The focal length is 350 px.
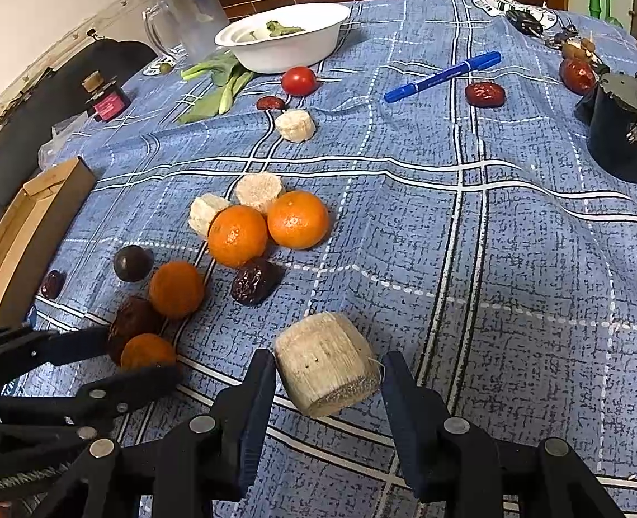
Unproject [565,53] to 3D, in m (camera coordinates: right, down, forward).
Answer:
(0.250, -0.212, 0.235)

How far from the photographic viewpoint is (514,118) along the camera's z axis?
0.672ft

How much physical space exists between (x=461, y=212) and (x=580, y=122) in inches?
5.67

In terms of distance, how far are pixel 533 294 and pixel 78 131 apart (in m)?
0.70

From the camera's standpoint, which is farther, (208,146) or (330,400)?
(208,146)

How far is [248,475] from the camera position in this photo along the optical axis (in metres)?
0.07

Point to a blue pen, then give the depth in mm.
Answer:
(442, 76), 254 mm

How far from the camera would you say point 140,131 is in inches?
14.96

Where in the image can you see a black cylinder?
[626, 130]

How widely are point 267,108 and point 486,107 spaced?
0.606 ft

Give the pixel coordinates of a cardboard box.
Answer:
[22, 241]

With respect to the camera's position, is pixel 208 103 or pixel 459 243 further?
pixel 208 103

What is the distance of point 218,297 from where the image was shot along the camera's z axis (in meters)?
0.19

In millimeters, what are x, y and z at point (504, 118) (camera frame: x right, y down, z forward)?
(135, -104, 209)

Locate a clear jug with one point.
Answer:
[187,14]

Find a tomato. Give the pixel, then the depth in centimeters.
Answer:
(299, 81), 28.0 centimeters

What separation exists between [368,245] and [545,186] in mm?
112

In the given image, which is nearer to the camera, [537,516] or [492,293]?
[537,516]

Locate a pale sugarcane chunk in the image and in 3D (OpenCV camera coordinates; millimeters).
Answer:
[326, 370], at (3, 36, 106)

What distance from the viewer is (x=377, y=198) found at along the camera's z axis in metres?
0.20

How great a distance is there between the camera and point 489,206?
0.17 meters

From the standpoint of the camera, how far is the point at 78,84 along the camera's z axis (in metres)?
0.98

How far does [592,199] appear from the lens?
5.90 inches
